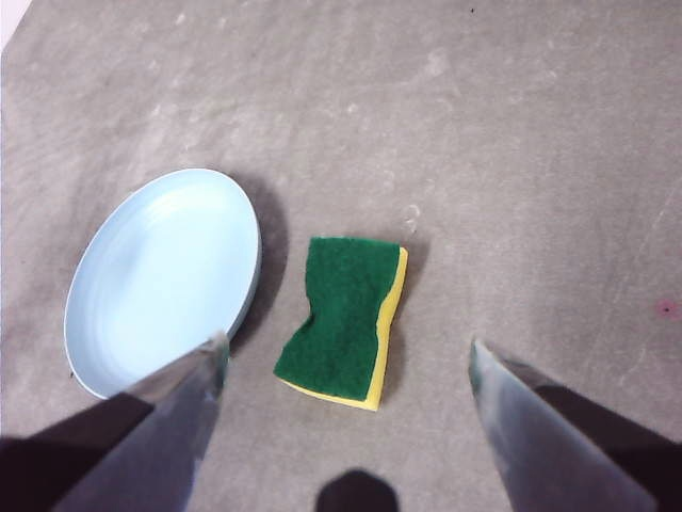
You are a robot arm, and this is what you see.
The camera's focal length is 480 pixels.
How far must the fingertips go to be at the plate near (166,274) (mm)? Roughly is fine. Leave out the unit.
331
Straight-line distance, gripper fingertips to the sponge near (333,360) (mm)? Roughly is fine. Leave out the unit.
163
